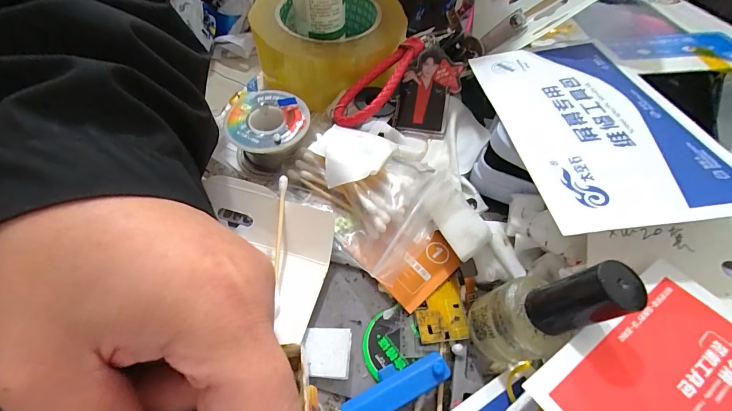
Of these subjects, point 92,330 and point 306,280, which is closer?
point 92,330

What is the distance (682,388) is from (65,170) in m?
0.205

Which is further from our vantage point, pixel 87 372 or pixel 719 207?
pixel 719 207

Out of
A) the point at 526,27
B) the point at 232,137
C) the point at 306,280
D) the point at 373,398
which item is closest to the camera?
the point at 373,398

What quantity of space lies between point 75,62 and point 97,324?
3.83 inches

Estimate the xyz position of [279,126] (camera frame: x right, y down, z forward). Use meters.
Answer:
(-0.056, -0.051, 0.208)

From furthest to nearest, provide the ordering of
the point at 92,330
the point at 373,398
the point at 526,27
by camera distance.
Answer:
the point at 526,27
the point at 373,398
the point at 92,330

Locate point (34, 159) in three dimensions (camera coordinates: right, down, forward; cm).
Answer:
(-10.1, -1.4, 9.9)

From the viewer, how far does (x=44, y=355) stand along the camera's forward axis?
87mm

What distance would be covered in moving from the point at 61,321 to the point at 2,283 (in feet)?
0.060

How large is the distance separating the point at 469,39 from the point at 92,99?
0.824ft

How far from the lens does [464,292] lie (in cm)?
17.1

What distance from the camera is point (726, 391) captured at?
10.1cm

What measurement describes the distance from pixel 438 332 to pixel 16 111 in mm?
184

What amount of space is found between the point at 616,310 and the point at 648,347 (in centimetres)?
2.3

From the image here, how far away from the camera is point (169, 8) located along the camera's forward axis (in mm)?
199

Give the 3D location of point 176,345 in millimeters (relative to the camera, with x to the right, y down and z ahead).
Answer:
(-52, 38, 89)

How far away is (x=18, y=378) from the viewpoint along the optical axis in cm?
8.5

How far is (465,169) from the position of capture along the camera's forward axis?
19.9 centimetres

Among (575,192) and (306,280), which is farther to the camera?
(306,280)

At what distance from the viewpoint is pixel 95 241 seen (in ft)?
0.297

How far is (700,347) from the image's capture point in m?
0.110

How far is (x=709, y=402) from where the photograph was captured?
10.0 cm
